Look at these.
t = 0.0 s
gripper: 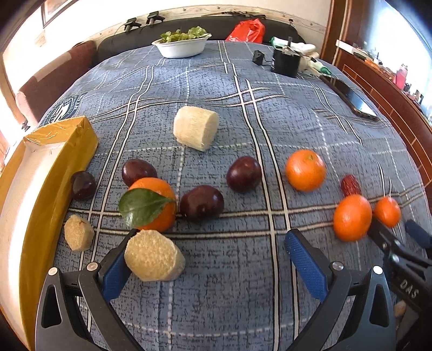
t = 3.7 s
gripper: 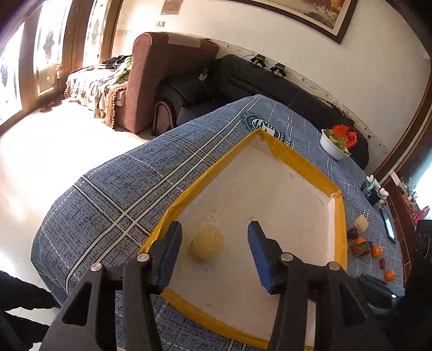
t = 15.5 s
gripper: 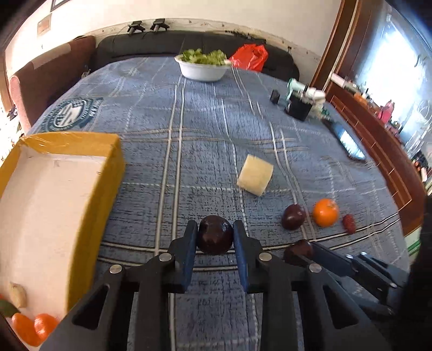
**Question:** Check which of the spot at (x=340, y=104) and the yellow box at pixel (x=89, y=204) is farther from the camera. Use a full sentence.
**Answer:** In terms of distance to the camera, between the spot at (x=340, y=104) and the yellow box at pixel (x=89, y=204) the larger belongs to the spot at (x=340, y=104).

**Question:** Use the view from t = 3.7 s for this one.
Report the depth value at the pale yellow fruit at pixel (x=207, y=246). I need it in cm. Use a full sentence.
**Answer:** Seen from the camera, the pale yellow fruit at pixel (x=207, y=246) lies at a depth of 13.7 centimetres.

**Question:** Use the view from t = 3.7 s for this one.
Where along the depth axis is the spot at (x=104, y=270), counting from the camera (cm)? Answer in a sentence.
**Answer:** The distance between the camera and the spot at (x=104, y=270) comes out to 6.3 centimetres.

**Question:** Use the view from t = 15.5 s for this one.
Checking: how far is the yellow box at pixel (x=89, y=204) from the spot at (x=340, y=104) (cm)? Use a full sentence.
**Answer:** Between the yellow box at pixel (x=89, y=204) and the spot at (x=340, y=104), the distance is 141.6 centimetres.

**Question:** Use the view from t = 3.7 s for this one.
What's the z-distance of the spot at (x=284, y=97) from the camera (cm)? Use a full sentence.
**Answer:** The picture puts the spot at (x=284, y=97) at a depth of 128.1 centimetres.

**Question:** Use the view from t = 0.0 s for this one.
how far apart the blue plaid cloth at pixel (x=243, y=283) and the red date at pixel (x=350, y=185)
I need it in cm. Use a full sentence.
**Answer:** The Euclidean distance from the blue plaid cloth at pixel (x=243, y=283) to the red date at pixel (x=350, y=185) measures 12.5 centimetres.

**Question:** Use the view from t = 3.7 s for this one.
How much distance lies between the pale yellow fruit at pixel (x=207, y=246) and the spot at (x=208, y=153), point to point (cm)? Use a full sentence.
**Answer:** The distance of the pale yellow fruit at pixel (x=207, y=246) from the spot at (x=208, y=153) is about 16.3 centimetres.

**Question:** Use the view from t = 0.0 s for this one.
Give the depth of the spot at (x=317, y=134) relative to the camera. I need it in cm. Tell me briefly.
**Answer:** The depth of the spot at (x=317, y=134) is 15.5 centimetres.

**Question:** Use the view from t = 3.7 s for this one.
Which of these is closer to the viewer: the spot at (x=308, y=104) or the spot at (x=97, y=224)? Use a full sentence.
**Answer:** Comparing the spot at (x=308, y=104) and the spot at (x=97, y=224), the smaller distance from the camera belongs to the spot at (x=97, y=224).

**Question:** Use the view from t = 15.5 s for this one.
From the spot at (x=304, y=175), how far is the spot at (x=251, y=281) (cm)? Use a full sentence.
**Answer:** The Euclidean distance from the spot at (x=304, y=175) to the spot at (x=251, y=281) measures 20.2 centimetres.

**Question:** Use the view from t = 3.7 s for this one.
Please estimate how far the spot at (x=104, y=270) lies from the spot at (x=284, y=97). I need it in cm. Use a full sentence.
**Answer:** distance from the spot at (x=104, y=270) to the spot at (x=284, y=97) is roughly 161.9 centimetres

